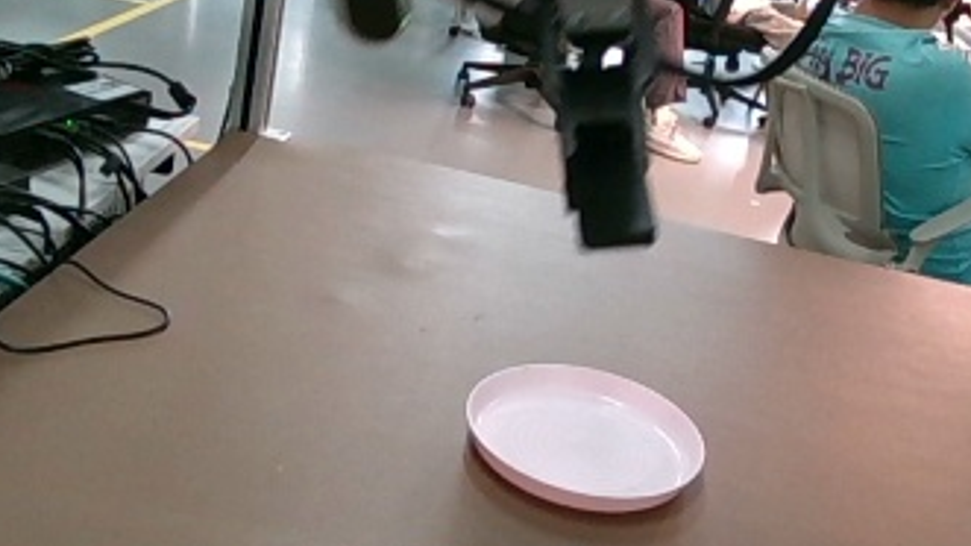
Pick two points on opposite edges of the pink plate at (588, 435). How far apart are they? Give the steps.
Real size ≈ 19.0 cm
Opposite edges: (464, 410), (703, 469)
Size in the image = √((703 − 464)² + (469 − 410)²) = 246 px
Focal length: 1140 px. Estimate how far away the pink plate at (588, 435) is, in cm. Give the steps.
Depth = focal length × real size ÷ size in the image = 1140 × 19.0 ÷ 246 = 88.0 cm
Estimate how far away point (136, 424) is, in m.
0.80
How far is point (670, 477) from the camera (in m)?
0.87
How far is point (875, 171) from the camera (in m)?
2.17
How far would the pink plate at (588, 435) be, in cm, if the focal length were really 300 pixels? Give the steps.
Depth = focal length × real size ÷ size in the image = 300 × 19.0 ÷ 246 = 23.2 cm
